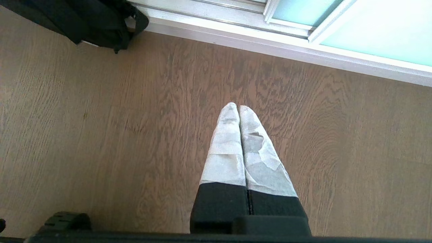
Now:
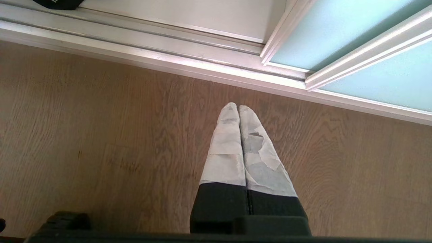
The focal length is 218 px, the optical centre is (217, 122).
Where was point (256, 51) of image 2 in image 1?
[259, 10]
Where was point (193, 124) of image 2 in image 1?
[197, 86]
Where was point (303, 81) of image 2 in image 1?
[307, 39]
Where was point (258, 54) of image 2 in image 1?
[261, 13]
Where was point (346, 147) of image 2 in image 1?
[349, 109]
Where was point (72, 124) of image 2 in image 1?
[77, 86]
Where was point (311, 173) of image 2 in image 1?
[315, 135]
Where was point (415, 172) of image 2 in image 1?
[418, 134]
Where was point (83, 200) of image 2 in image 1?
[89, 162]
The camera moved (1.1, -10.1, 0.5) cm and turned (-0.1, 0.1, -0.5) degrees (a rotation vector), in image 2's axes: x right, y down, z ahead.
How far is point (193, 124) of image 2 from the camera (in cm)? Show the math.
Same point in image 1: (197, 86)
Lens distortion: small
With the camera's turn undone = (197, 86) rotated by (0.1, -0.1, 0.5) degrees = (197, 85)
Disparity in y = 85 − 124 = -39 px
Pixels from centre = 85 − 122 = -37 px
Depth = (focal length × move down − pixels from centre × move ahead) ÷ disparity = (218 × (-10.1) − (-37) × 0.5) ÷ (-39) = (-2201.8 − (-18.5)) ÷ (-39) = -2183.3 ÷ (-39) = 56.0 cm
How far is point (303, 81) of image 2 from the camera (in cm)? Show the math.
Same point in image 1: (307, 39)
Lens distortion: small
With the camera's turn undone = (307, 39) rotated by (0.1, -0.1, 0.5) degrees = (307, 39)
Disparity in y = 39 − 81 = -42 px
Pixels from centre = 39 − 122 = -83 px
Depth = (focal length × move down − pixels from centre × move ahead) ÷ disparity = (218 × (-10.1) − (-83) × 0.5) ÷ (-42) = (-2201.8 − (-41.5)) ÷ (-42) = -2160.3 ÷ (-42) = 51.4 cm
